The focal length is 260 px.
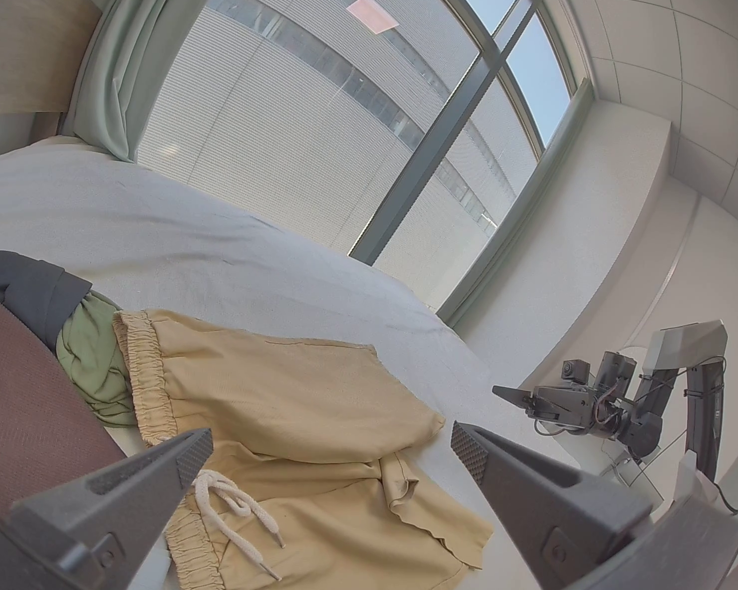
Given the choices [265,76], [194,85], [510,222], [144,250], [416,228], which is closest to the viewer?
[144,250]

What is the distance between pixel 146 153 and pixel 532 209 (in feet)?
8.187

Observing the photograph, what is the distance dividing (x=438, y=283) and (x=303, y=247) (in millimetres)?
1333

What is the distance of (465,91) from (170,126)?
1534mm

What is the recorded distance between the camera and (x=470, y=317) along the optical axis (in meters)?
2.131

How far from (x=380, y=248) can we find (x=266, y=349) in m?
1.255

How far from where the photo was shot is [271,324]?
405 millimetres

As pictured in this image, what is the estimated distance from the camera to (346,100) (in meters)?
1.053

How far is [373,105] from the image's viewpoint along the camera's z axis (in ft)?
3.715

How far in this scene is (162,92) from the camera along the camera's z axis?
61.2cm

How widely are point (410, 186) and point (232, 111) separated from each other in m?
0.966

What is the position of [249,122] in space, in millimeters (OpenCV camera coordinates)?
(-477, -734, 886)

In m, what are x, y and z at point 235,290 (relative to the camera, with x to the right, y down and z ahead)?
(-0.236, -0.010, 0.419)

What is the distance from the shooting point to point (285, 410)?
21.1 cm

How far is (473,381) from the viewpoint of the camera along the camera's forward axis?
0.850 metres

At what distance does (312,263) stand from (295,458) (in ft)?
2.402

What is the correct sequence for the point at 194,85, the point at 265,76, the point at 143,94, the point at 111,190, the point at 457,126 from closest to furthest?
the point at 111,190 < the point at 143,94 < the point at 194,85 < the point at 265,76 < the point at 457,126

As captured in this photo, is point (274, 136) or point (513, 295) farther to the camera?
point (513, 295)

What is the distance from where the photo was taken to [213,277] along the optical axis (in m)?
0.405

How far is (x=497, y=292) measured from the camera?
2.038 metres

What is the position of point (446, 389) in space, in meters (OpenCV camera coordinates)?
(0.205, 0.243, 0.642)

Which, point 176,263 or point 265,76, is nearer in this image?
point 176,263

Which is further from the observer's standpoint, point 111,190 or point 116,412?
point 111,190
